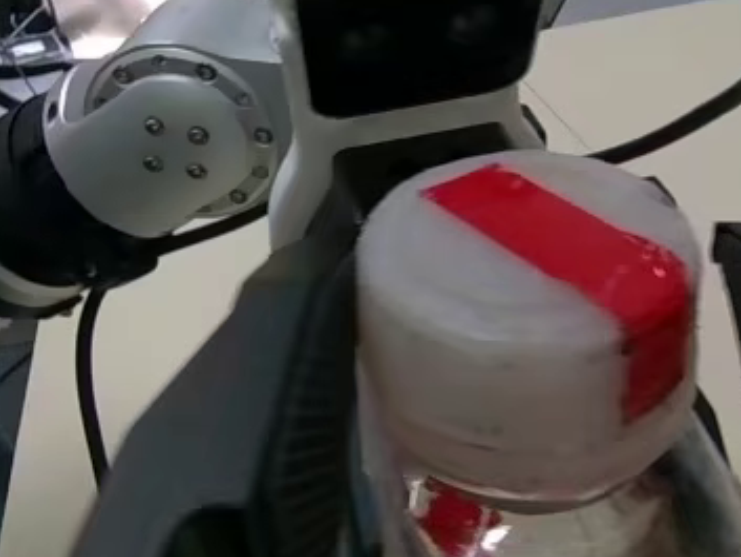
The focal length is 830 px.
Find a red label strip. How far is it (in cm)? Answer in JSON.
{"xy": [626, 276], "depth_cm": 8.4}
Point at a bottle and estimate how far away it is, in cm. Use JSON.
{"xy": [557, 299], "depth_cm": 8.2}
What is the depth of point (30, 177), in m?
0.249
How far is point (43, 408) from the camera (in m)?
0.408
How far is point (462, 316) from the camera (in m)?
0.082
